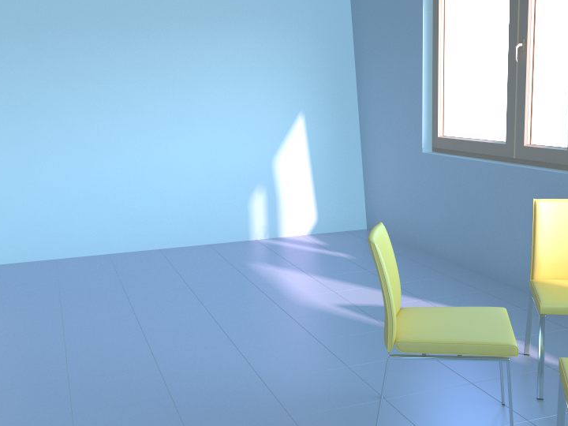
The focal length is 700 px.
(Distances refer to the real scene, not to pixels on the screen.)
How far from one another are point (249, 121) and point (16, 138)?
1.75m

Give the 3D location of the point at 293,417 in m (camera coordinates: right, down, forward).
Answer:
(0.04, 0.76, 2.59)

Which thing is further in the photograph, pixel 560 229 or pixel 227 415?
pixel 560 229

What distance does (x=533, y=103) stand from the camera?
3952 mm

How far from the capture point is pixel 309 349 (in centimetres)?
325

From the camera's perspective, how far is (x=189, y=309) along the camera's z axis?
3.91 m

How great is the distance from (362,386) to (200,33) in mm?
3459

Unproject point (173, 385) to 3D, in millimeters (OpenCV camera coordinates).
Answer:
(-465, 723, 2907)

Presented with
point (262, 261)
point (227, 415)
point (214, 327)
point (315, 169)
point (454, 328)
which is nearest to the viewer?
point (454, 328)

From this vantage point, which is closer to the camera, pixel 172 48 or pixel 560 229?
pixel 560 229

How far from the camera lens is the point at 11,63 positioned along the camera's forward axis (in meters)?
4.99

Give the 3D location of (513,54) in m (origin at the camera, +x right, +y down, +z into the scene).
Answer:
(1.29, -0.89, 3.99)

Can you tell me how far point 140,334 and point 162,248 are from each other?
6.40 ft

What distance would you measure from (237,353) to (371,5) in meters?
3.30

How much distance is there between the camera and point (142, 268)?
486 centimetres

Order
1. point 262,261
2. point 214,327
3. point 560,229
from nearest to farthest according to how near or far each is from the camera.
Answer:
1. point 560,229
2. point 214,327
3. point 262,261

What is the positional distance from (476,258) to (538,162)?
0.79 metres

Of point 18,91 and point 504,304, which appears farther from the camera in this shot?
point 18,91

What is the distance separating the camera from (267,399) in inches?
108

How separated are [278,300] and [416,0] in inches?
91.3

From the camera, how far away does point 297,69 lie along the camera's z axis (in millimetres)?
5680

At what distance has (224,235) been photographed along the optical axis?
5.58 metres

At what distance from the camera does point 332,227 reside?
19.1ft
